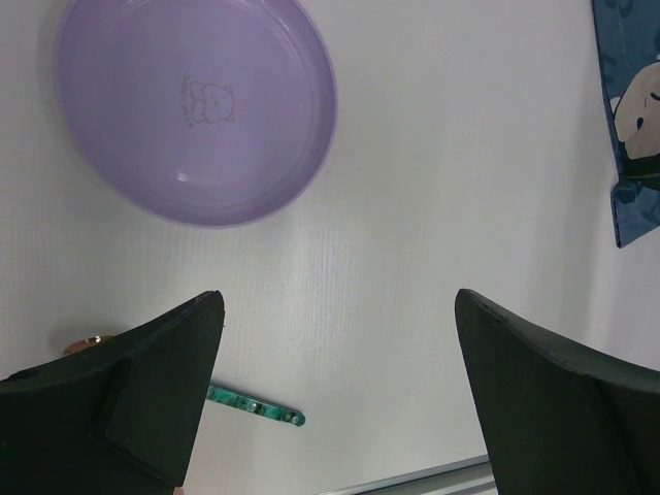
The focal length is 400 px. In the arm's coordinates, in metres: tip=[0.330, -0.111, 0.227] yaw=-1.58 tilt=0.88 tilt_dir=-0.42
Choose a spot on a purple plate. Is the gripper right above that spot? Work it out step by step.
Purple plate: pixel (200, 102)
Spot straight below the gripper: (232, 252)
Gap right in the image ≈ -0.023 m
Gap up in the image ≈ 0.120 m
Image right, in the arm's axes = (cos(yaw), sin(yaw)) = (cos(-1.58), sin(-1.58)) = (-0.009, -1.000)
Image up, in the arm's axes = (-sin(yaw), cos(yaw)) = (1.000, -0.009)
Move = gap right × image right + gap up × image up = -0.023 × (-0.009, -1.000) + 0.120 × (1.000, -0.009) = (0.120, 0.022) m
New position = tip + move = (0.330, -0.111) + (0.120, 0.022) = (0.450, -0.089) m
Distance to move = √(0.120² + 0.022²) = 0.122 m
Lined up (within 0.02 m)? 0.122 ≥ 0.02, so no
